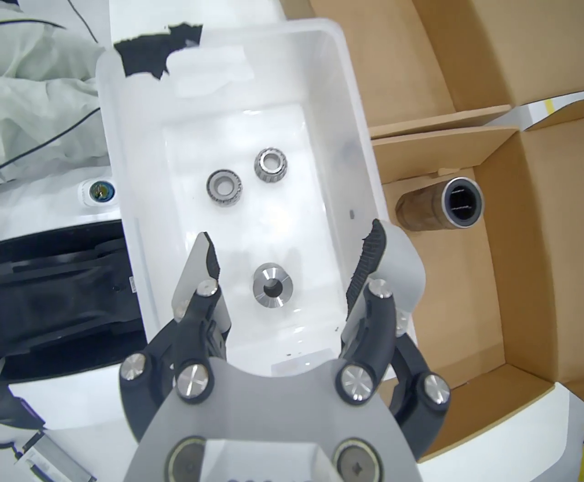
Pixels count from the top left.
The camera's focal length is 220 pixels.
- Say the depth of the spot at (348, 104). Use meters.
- 0.177 m
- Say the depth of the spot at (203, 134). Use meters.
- 0.250 m
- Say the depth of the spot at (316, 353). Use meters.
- 0.250 m
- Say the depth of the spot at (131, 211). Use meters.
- 0.149 m
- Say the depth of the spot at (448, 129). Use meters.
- 0.224 m
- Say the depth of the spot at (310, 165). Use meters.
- 0.262 m
